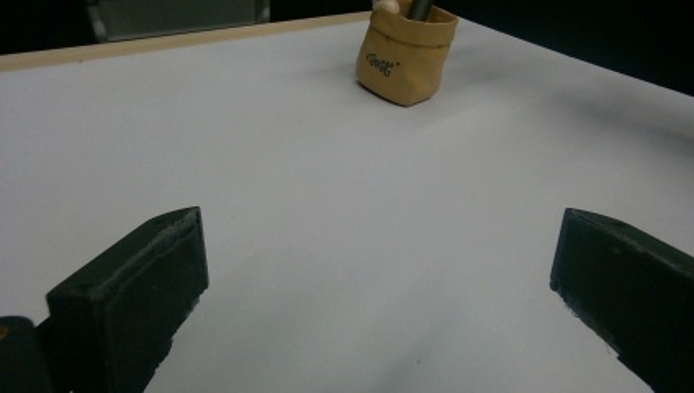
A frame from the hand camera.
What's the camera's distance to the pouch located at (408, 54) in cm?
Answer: 30.9
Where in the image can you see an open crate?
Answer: not in this picture
